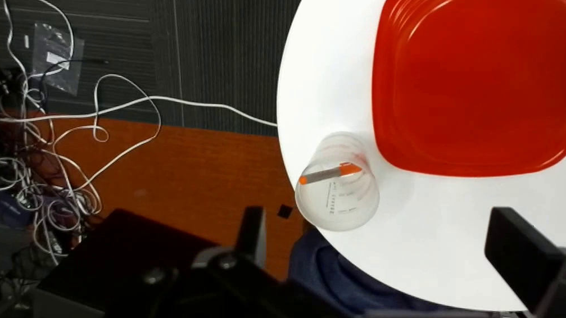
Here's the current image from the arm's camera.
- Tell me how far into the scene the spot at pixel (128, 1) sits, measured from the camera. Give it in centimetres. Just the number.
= 125.7
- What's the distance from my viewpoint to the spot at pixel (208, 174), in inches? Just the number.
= 58.0
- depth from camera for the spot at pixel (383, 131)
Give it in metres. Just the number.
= 0.516
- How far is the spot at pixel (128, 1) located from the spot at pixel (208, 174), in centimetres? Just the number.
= 59.5
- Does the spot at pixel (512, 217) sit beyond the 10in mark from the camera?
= No
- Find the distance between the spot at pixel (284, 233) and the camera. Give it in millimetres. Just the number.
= 1514
